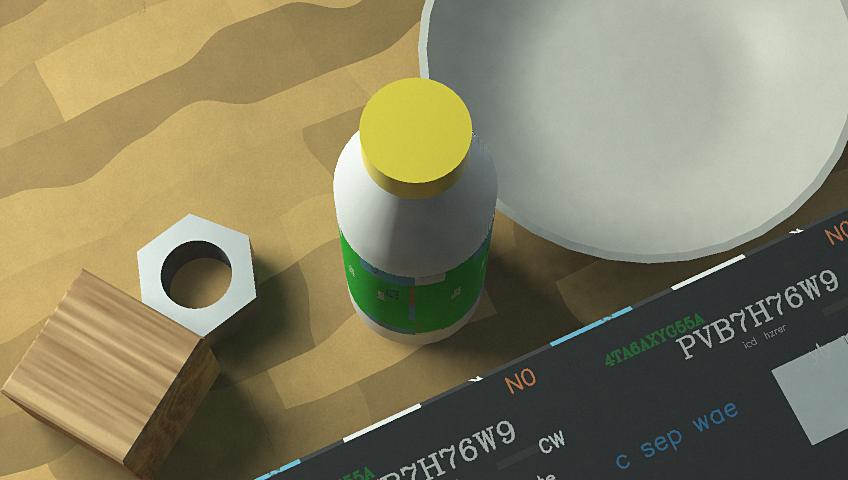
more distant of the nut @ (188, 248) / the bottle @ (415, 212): the nut
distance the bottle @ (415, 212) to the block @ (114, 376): 0.124 m
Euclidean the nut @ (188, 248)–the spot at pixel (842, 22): 0.243 m
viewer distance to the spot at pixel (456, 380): 0.521 m
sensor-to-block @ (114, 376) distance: 0.473 m
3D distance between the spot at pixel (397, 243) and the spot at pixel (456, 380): 0.109 m
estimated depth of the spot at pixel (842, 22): 0.527 m
